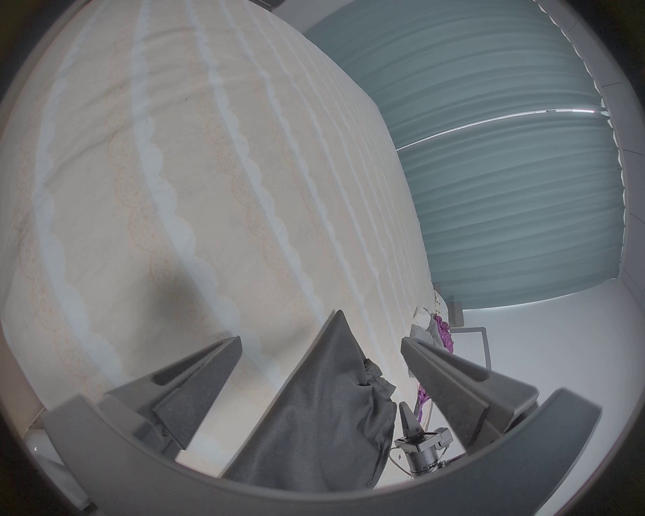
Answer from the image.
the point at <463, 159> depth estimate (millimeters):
1001
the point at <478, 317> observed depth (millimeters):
1329
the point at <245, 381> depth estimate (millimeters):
103
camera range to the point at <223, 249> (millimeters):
111
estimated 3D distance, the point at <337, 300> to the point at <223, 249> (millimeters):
139
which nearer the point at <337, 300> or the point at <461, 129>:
point at <337, 300>
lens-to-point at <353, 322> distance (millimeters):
227
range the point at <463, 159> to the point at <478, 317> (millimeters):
1485
